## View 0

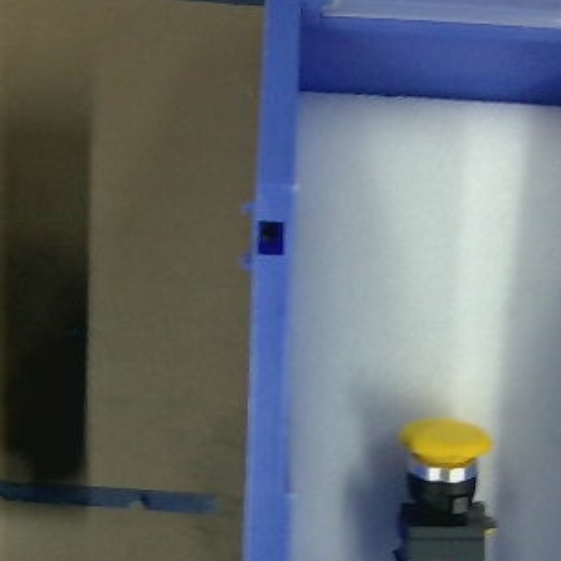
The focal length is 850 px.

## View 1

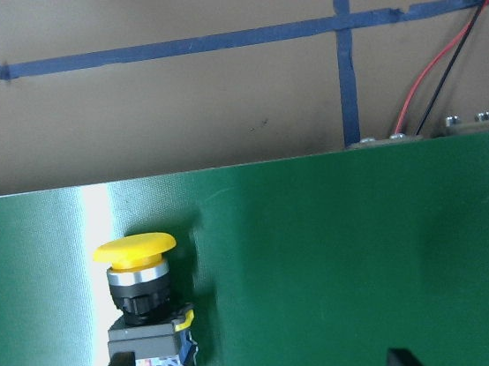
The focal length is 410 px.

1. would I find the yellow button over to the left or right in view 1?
Left.
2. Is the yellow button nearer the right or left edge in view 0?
Right.
